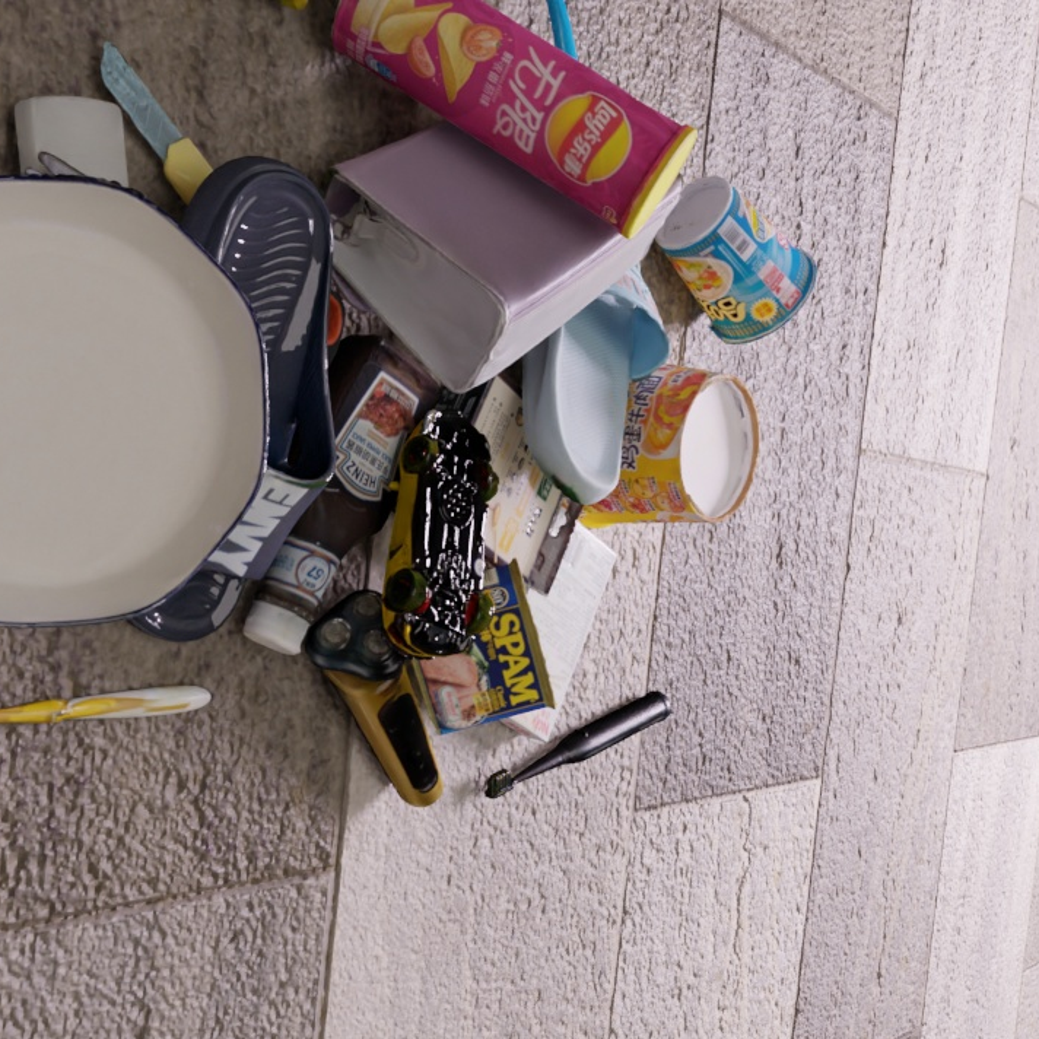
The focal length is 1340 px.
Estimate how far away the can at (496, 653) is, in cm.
88.1
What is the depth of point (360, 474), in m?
0.788
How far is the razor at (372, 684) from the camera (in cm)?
85.2
